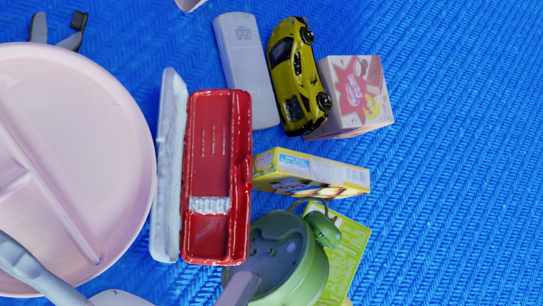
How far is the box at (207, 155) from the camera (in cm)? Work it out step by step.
Endpoints: (173, 69), (162, 262)
Real size ≈ 20.5 cm
Apparent size = √((173 − 162)² + (262 − 69)²) = 193 px
Focal length ≈ 560 px
Depth = focal length × real size ÷ apparent size = 560 × 20.5 ÷ 193 = 59.5 cm
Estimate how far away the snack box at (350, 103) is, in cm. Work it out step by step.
Endpoints: (379, 55), (304, 140)
Real size ≈ 14.7 cm
Apparent size = √((379 − 304)² + (140 − 55)²) = 113 px
Depth = focal length × real size ÷ apparent size = 560 × 14.7 ÷ 113 = 72.8 cm
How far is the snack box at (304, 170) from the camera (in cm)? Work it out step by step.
Endpoints: (252, 164), (370, 188)
Real size ≈ 14.3 cm
Apparent size = √((370 − 252)² + (188 − 164)²) = 120 px
Depth = focal length × real size ÷ apparent size = 560 × 14.3 ÷ 120 = 66.7 cm
